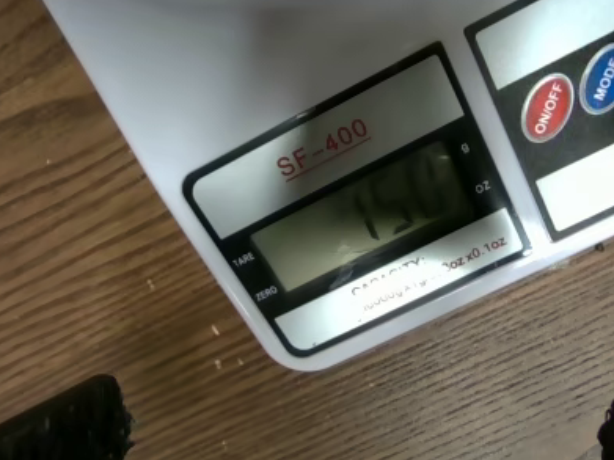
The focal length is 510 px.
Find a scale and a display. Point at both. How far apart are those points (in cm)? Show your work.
Scale: at (415, 112), depth ≈ 11.5 cm
Display: at (409, 195), depth ≈ 12.2 cm
Difference across the image ≈ 1.8 cm
Depth difference = 12.2 − 11.5 = 0.7 cm
Distance = √(difference across the image² + depth difference²) = √(1.8² + 0.7²) = 1.9 cm
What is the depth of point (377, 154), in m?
0.118
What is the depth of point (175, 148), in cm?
11.7
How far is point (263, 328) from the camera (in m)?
0.132
